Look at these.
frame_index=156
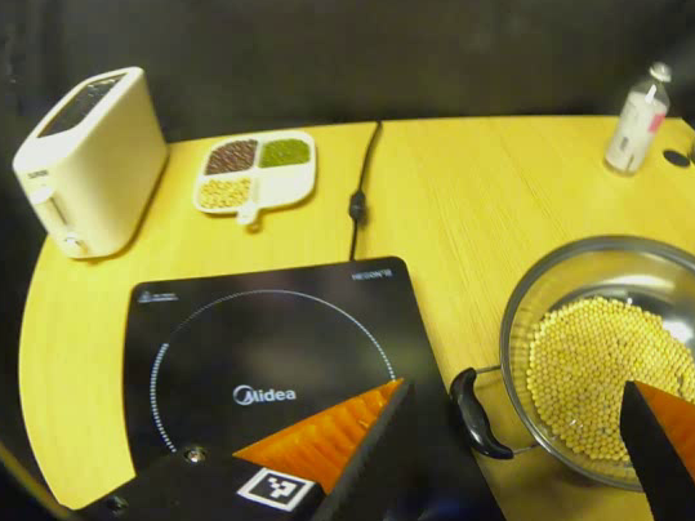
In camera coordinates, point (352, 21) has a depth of seventeen inches.
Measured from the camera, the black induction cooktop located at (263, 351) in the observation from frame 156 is twelve inches away.
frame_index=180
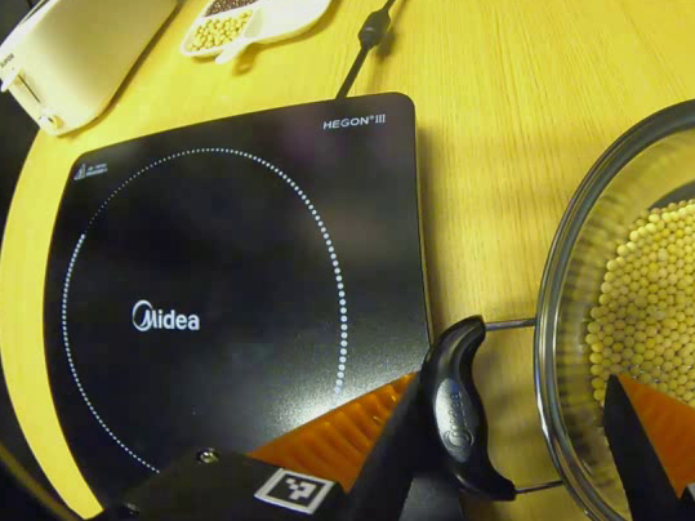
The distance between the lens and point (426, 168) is nine inches.
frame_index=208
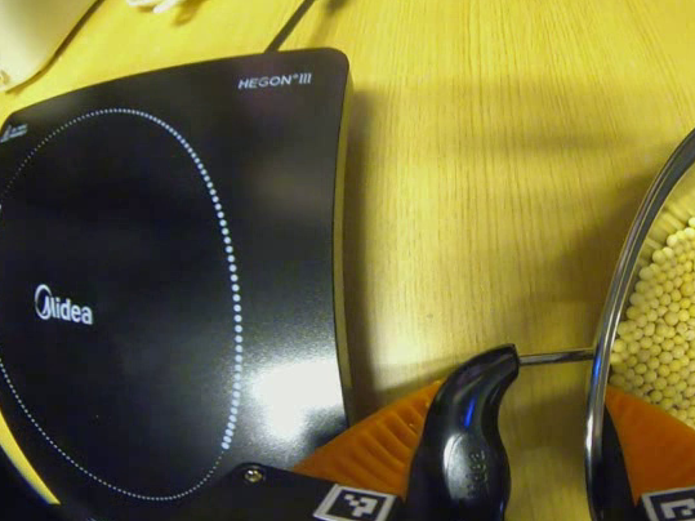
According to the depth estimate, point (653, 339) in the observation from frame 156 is eleven inches from the camera.
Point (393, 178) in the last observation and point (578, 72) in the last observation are five inches apart.
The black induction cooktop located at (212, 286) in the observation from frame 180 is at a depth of seven inches.
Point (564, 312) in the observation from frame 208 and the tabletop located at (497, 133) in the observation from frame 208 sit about four inches from each other.
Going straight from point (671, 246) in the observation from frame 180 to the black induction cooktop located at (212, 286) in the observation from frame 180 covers nine inches.
